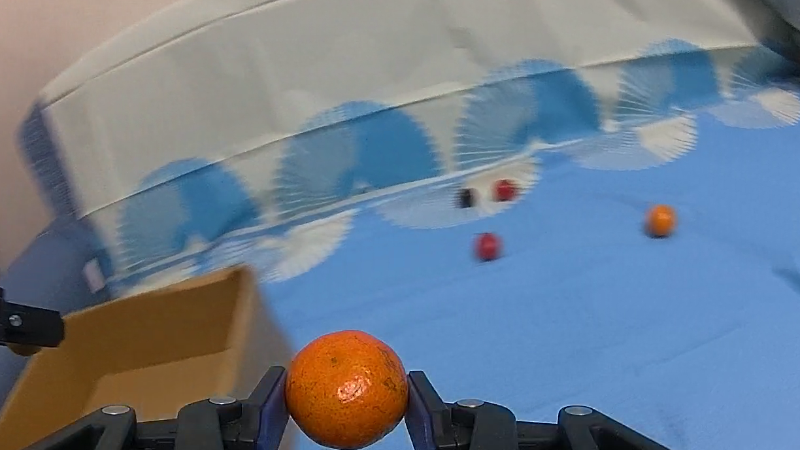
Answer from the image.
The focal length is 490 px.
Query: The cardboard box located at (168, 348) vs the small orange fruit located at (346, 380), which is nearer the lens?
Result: I'd say the small orange fruit.
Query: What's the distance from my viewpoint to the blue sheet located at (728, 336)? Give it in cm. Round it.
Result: Its depth is about 35 cm.
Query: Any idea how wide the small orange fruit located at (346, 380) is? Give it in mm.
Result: Around 33 mm, I'd say.
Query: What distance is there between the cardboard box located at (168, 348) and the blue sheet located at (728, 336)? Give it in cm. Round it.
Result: Around 61 cm.
